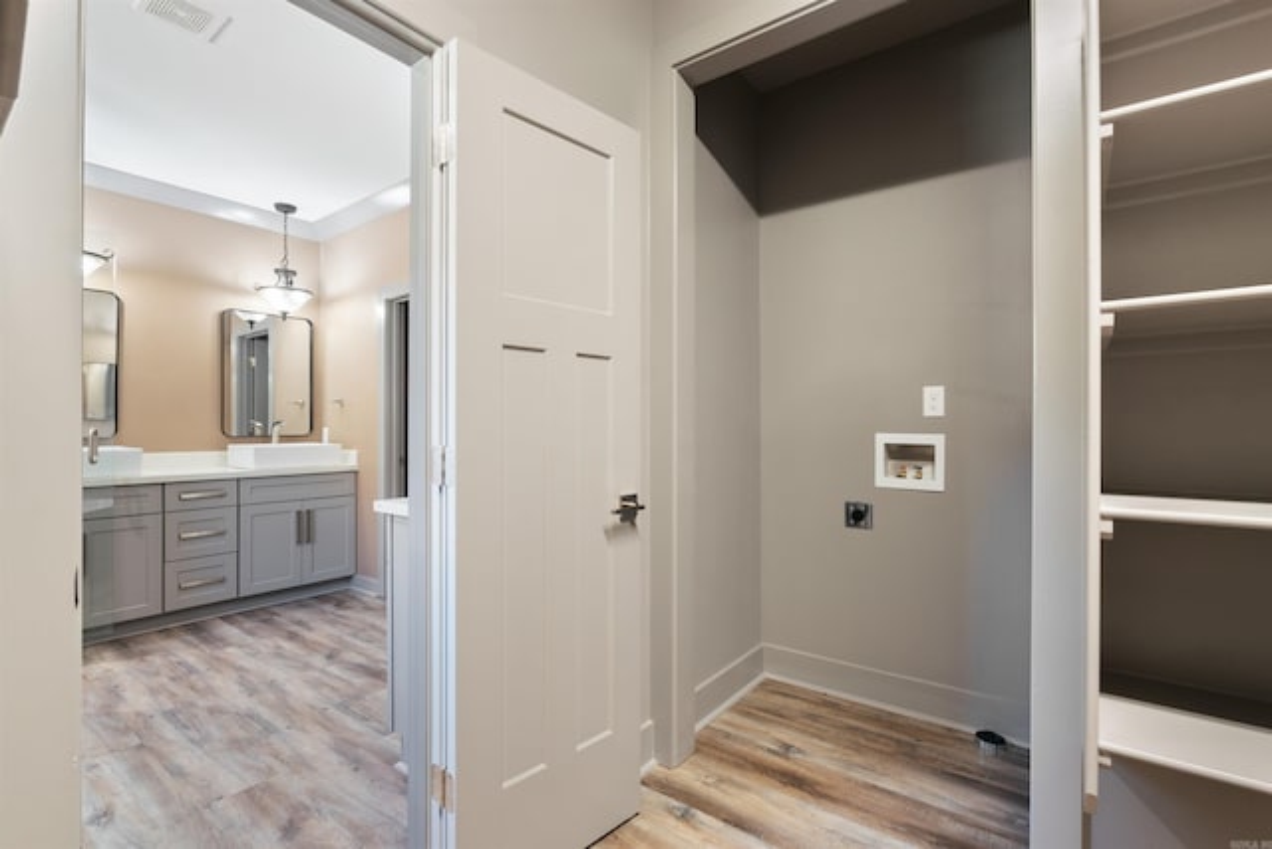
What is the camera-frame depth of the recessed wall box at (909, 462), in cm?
243.8
